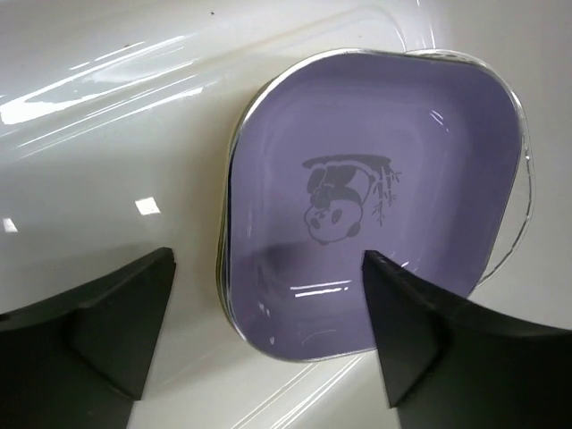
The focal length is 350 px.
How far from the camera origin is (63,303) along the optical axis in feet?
0.285

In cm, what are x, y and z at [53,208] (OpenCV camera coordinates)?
(-9.9, -0.4, 15.2)

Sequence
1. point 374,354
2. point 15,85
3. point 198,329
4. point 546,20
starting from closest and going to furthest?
point 15,85 < point 198,329 < point 374,354 < point 546,20

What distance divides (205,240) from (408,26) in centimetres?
19.3

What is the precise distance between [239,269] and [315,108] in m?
0.079

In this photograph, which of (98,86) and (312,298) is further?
(312,298)

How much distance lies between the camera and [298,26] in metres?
0.192

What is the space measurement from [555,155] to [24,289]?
1.528ft

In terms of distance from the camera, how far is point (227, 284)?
0.150 meters

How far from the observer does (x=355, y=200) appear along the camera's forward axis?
0.603 feet

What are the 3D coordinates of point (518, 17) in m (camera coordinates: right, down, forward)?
(0.202, -0.169, 0.293)

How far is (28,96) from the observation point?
0.458ft

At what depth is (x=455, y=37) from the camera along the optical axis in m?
0.258

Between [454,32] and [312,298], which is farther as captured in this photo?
[454,32]

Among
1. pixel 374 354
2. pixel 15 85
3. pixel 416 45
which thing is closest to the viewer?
pixel 15 85

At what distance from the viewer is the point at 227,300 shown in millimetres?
152

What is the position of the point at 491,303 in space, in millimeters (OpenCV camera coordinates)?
(215, 87, 352)

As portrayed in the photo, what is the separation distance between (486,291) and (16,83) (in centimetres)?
39.3

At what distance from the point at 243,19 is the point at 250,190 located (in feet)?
0.294

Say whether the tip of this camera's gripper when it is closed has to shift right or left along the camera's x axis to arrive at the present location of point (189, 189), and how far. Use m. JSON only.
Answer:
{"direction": "left", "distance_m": 0.040}

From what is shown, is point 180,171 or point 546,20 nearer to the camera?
point 180,171

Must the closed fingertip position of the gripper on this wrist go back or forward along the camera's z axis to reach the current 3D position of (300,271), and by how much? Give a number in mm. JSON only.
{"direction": "forward", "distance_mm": 36}

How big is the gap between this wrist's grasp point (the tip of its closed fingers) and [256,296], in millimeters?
26

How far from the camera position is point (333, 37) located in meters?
0.206

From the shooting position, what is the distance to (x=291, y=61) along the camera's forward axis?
19.4 centimetres

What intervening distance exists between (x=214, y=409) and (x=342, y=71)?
0.200 m

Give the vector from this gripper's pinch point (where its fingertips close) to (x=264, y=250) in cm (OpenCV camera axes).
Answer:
(-0.2, -0.1, 2.2)
